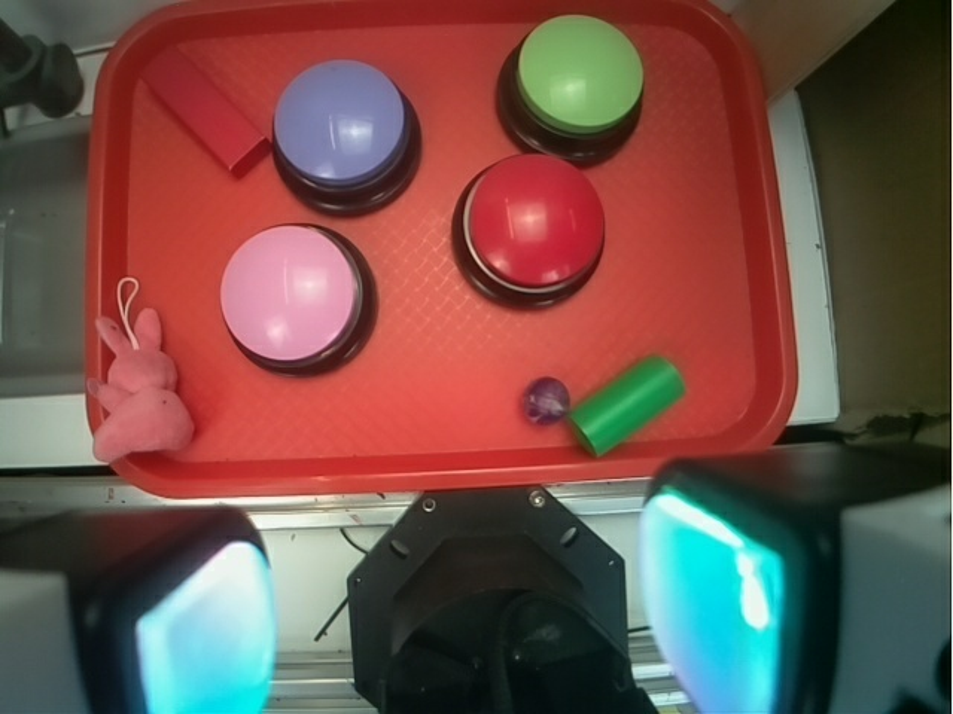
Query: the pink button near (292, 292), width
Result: 70 millimetres
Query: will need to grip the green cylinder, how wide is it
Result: 29 millimetres
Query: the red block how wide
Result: 29 millimetres
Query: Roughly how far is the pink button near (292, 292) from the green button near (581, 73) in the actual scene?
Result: 195 millimetres
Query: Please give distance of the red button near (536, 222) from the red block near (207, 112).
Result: 208 millimetres
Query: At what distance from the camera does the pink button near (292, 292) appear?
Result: 251 millimetres
